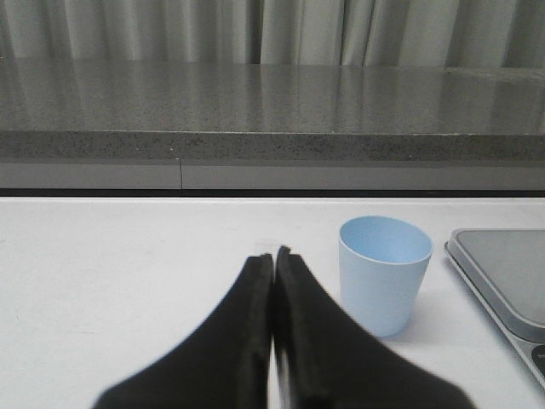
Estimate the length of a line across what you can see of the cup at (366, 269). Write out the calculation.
Physical size ≈ 6.6 cm
Edge pixels: (339, 260), (418, 288)
Apparent size = √((418 − 339)² + (288 − 260)²) = 84 px
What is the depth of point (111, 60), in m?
1.115
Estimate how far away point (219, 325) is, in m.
0.082
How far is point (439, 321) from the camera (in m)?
0.376
